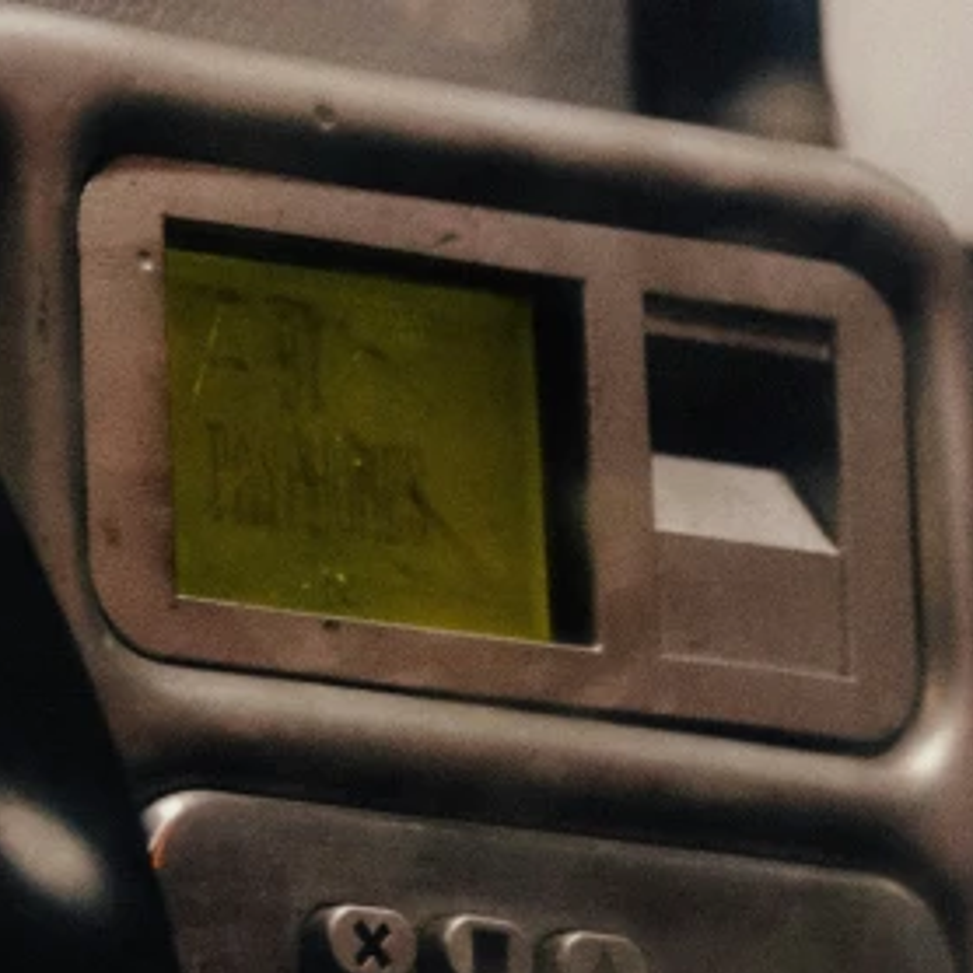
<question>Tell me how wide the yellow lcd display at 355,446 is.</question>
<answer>That'd be about 6 cm.</answer>
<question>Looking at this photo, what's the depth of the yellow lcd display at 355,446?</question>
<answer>79 cm or so.</answer>
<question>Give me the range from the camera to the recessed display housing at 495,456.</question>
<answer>79 cm.</answer>
